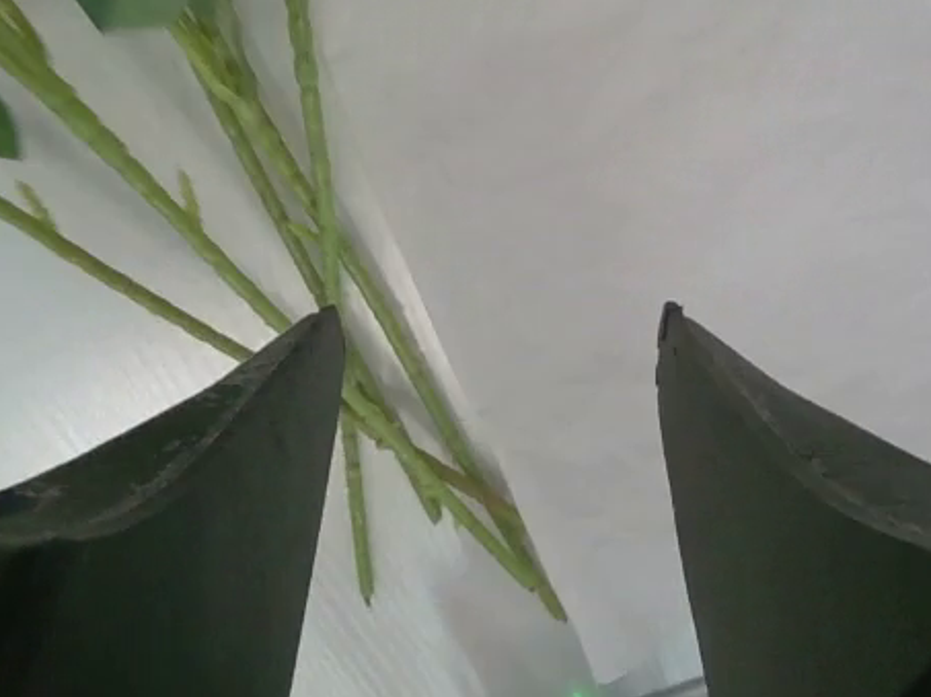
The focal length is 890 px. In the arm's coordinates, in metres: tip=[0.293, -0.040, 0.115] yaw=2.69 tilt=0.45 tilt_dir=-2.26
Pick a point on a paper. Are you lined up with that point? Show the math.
Paper: at (804, 9)
Going straight down, the gripper lands at: (455, 113)
Gap right in the picture ≈ 0.099 m
Gap up in the picture ≈ 0.027 m
Picture right, in the arm's axes = (cos(yaw), sin(yaw)) = (cos(2.69), sin(2.69)) = (-0.900, 0.436)
Picture up, in the arm's axes = (-sin(yaw), cos(yaw)) = (-0.436, -0.900)
Move = gap right * picture right + gap up * picture up = 0.099 * (-0.900, 0.436) + 0.027 * (-0.436, -0.900) = (-0.101, 0.019) m
Goal = tip + move = (0.293, -0.040) + (-0.101, 0.019) = (0.192, -0.021) m
Distance to move = sqrt((-0.101)^2 + 0.019^2) = 0.103 m
Lined up (within 0.02 m)? 0.103 >= 0.02, so no
